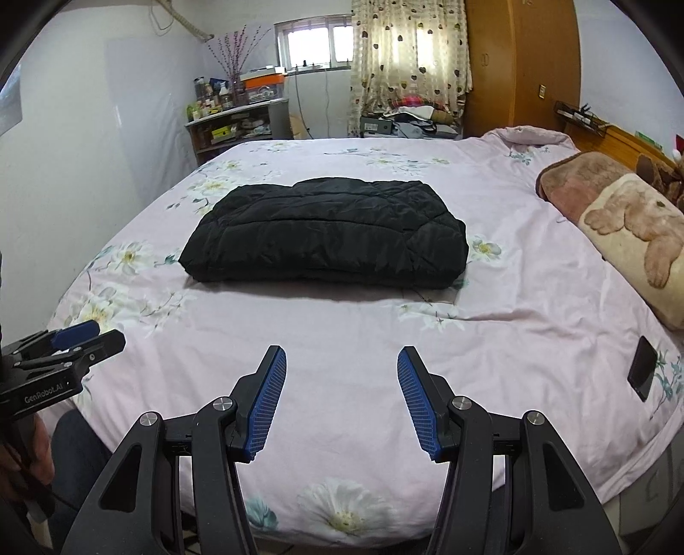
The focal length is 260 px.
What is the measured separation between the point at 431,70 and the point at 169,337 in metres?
2.144

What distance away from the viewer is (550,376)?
26.0 cm

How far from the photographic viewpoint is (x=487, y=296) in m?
0.382

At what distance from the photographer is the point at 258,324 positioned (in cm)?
36.9

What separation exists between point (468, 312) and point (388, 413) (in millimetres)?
198

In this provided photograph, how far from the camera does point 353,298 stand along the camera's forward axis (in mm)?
400

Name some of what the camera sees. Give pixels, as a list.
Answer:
- dark phone [642, 367]

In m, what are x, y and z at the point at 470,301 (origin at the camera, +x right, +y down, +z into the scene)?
(0.204, 0.022, 0.382)

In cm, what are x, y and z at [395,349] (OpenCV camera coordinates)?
(7.1, 8.0, 33.2)

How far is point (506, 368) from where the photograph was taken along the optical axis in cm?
28.7

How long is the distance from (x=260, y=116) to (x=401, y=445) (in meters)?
2.009

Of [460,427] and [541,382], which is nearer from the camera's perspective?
[460,427]

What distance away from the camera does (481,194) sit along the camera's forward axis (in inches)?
25.59

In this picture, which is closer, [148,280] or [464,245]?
[464,245]

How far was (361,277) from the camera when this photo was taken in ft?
1.267

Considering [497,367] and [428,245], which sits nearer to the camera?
[497,367]

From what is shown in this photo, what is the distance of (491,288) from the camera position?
1.295 ft

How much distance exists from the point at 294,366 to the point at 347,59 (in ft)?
7.006
